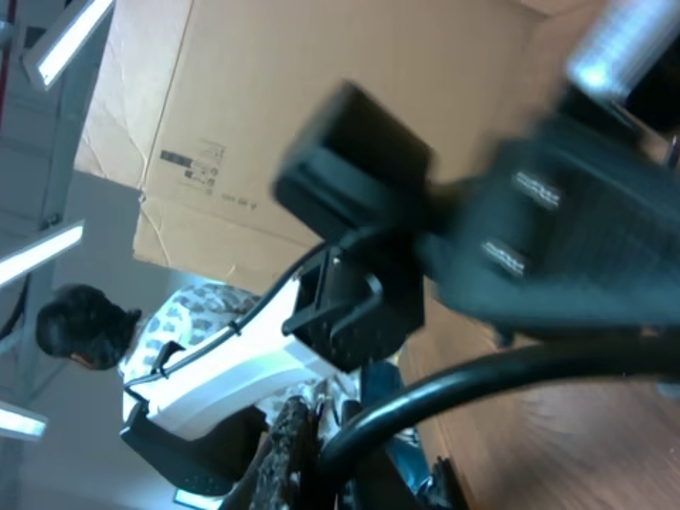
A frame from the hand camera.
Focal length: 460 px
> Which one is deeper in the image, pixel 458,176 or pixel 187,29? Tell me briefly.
It's pixel 458,176.
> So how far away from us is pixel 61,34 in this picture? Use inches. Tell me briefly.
About 92 inches.
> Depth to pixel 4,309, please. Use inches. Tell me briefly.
Pixel 4,309 sits about 118 inches away.
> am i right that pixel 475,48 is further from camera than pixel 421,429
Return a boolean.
True
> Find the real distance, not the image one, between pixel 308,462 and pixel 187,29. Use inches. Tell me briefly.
I'd say 39 inches.
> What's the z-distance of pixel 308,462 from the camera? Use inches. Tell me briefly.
Estimated at 3 inches.
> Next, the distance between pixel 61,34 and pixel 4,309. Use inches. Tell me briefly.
Approximately 71 inches.
